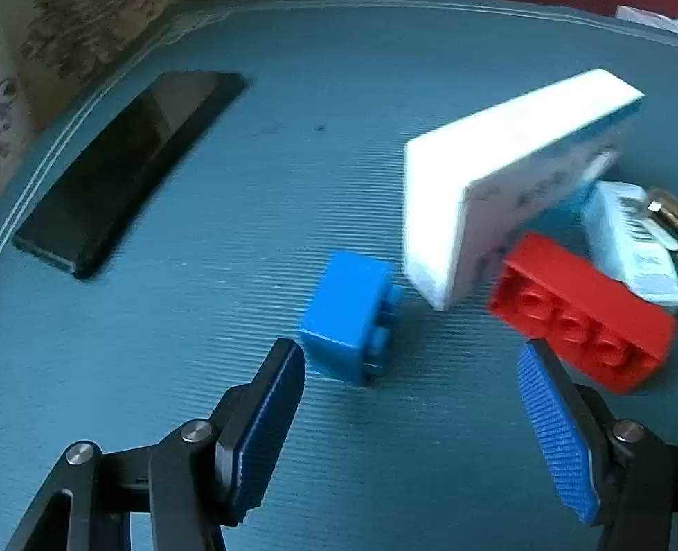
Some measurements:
(1) Judging by depth only, is point [429, 354] nearer to the viewer than the red brick at [582, 312]?
Solution: no
(2) Estimate the distance between the camera and the white box at [511, 176]. In mm, please. Answer in a sentence.
Solution: I'd estimate 116 mm.
(3) distance from camera to the blue brick at [350, 319]? In mm, please. Answer in a sentence.
Solution: Its depth is about 122 mm.
(4) In this image, is the black phone at [128, 174] over 90 mm away from the camera?
Solution: yes
